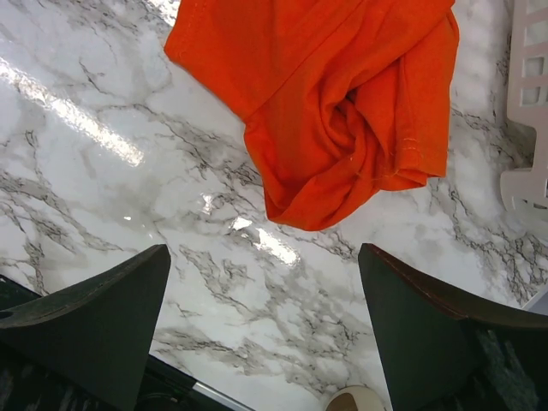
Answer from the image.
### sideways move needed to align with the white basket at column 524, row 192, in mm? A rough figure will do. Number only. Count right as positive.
209

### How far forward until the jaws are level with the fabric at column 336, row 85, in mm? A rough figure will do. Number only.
110

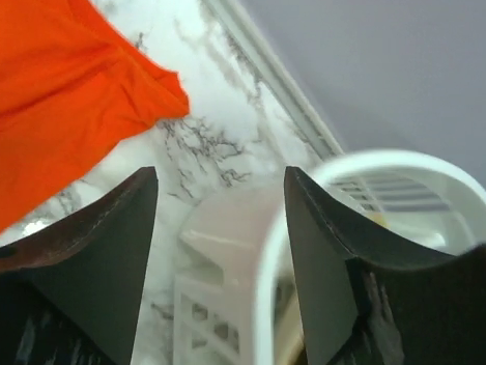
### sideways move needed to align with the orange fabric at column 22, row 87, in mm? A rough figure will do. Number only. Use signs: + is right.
-143

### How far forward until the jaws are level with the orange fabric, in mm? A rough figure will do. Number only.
122

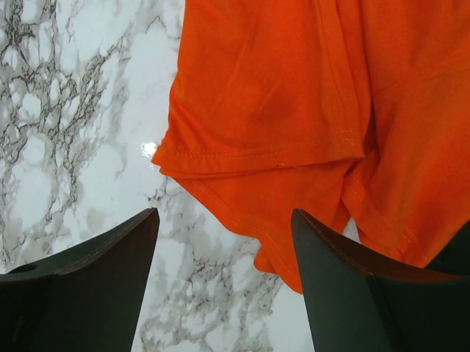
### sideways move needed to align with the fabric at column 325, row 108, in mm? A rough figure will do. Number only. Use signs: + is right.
66

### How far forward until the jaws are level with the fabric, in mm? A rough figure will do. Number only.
79

